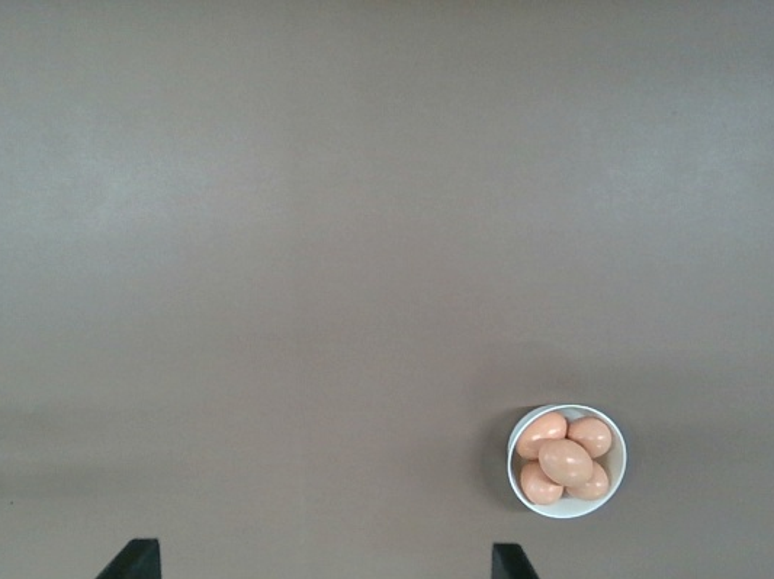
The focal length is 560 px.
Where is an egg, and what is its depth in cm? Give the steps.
Pixel: (549, 427)
Endpoints: (517, 452), (564, 417)
Size in the image = √((564 - 517)² + (452 - 417)²) = 59 px
True size ≈ 5.9 cm
Depth = focal length × true size / size in the image = 560 × 5.9 / 59 = 56.0 cm
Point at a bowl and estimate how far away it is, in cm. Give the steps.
Pixel: (569, 507)
Endpoints: (507, 461), (626, 461)
Size in the image = 626 - 507 = 119 px
True size ≈ 11.7 cm
Depth = focal length × true size / size in the image = 560 × 11.7 / 119 = 55.1 cm
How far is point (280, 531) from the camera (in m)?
0.613
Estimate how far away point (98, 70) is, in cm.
53.2
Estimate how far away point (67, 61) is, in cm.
53.1
